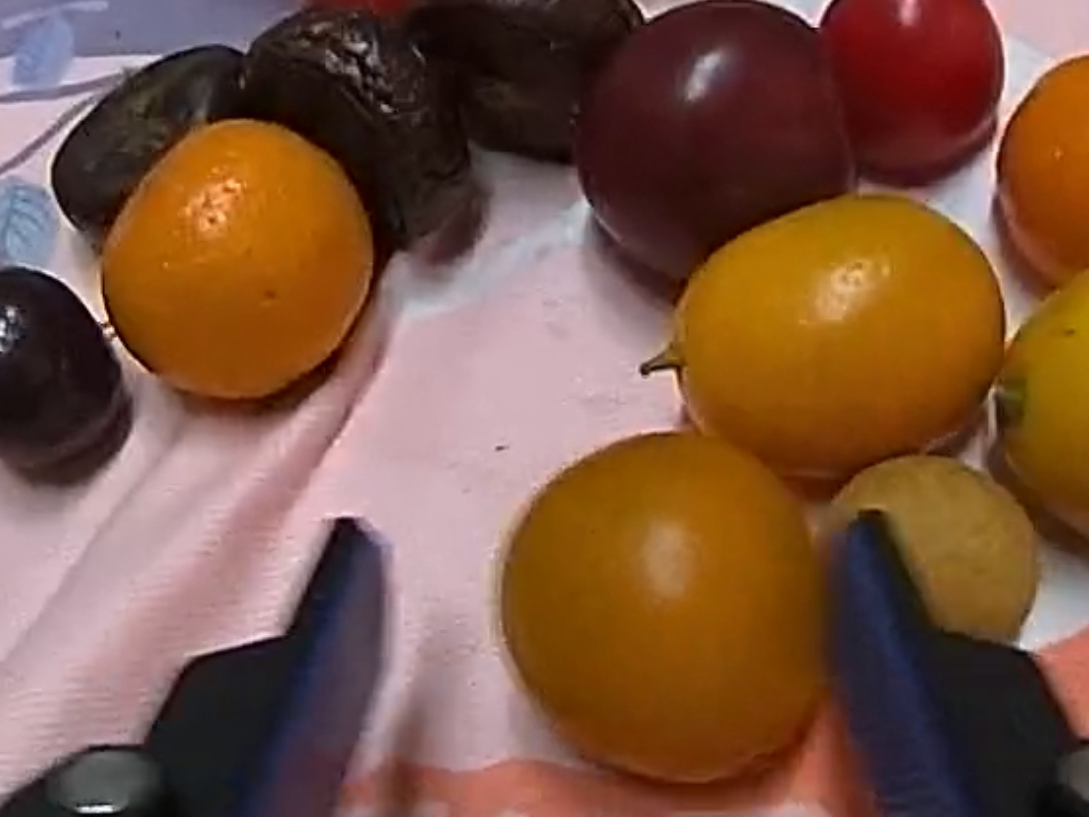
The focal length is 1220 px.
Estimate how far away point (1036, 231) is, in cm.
15.9
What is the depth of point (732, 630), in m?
0.11
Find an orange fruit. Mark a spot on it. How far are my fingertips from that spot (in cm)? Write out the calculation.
Where the fingertips would meet: at (620, 576), depth ≈ 12.9 cm
Orange fruit: at (235, 265), depth ≈ 15.7 cm
Forward = object depth − fingertip depth = 15.7 − 12.9 = 2.8 cm
Right of the fingertips ≈ -5.1 cm
Down from the fingertips ≈ -3.3 cm
Distance = √(forward² + right² + down²) = √(2.8² + (-5.1)² + (-3.3)²) = 6.7 cm
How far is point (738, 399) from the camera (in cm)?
13.7
